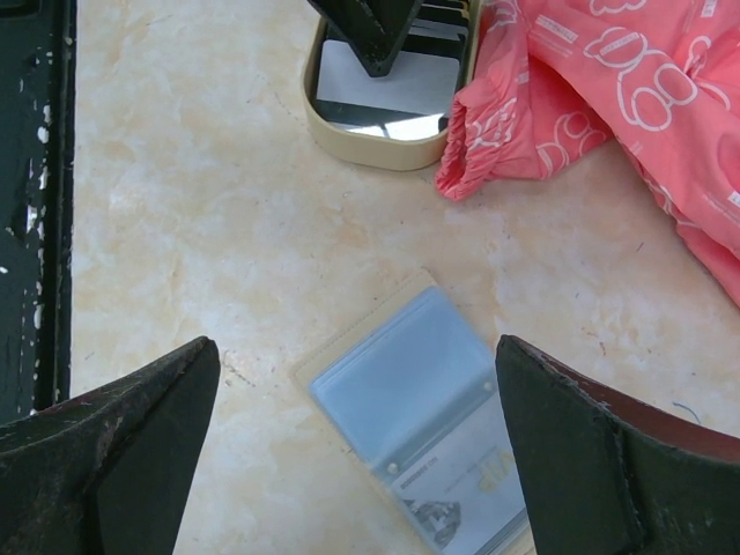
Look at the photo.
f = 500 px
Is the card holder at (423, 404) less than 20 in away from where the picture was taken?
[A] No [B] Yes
[B]
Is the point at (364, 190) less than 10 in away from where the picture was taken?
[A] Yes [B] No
[B]
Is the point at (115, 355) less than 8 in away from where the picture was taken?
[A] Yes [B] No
[B]
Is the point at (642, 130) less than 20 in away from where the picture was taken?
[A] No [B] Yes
[B]
